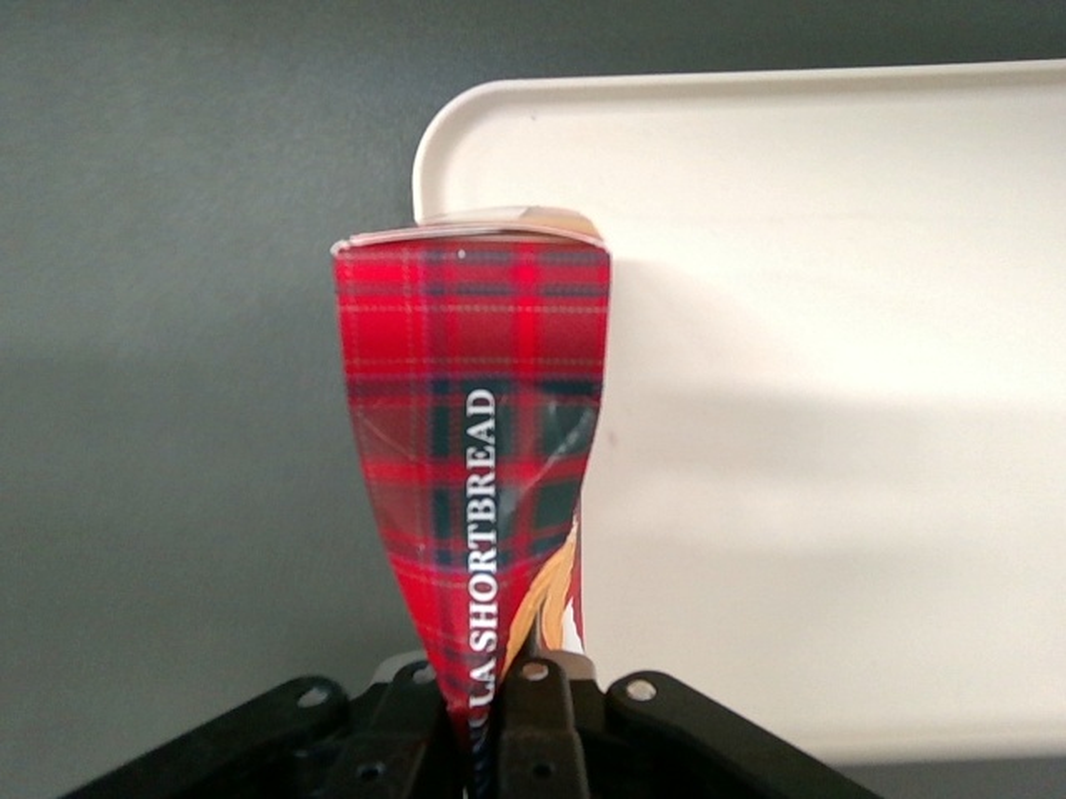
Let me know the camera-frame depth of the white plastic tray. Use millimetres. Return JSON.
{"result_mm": 254}
